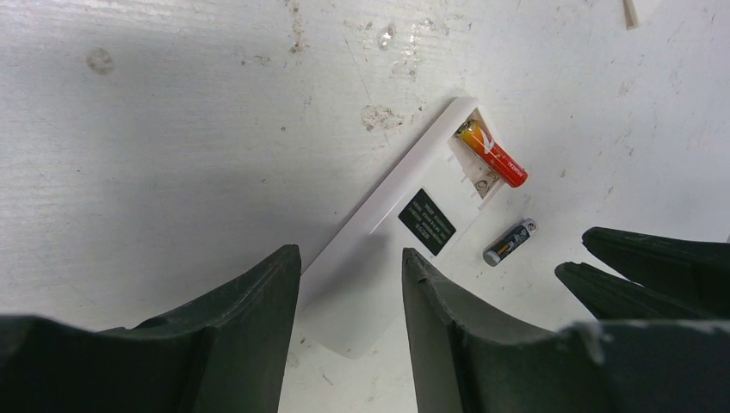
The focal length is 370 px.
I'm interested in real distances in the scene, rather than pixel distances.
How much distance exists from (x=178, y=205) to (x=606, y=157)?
29.0cm

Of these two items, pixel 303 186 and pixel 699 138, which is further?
pixel 699 138

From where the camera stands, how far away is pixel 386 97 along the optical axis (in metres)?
0.161

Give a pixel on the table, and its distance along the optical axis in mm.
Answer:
(172,129), 122 mm

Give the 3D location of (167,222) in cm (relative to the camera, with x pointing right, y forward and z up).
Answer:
(-6.9, 13.1, -0.4)

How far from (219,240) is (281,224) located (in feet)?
0.081

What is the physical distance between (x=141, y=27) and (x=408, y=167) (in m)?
0.108

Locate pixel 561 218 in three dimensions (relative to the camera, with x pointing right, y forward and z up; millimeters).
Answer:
(146, 272, -6)

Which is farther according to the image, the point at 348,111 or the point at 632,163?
the point at 632,163

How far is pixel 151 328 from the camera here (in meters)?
0.068

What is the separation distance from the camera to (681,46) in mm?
281

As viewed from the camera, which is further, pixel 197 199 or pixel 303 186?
pixel 303 186

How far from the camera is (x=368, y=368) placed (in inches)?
8.49

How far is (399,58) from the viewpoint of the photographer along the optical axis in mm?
157

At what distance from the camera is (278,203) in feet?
0.495

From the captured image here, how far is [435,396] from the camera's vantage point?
79mm

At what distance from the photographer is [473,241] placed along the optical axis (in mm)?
226
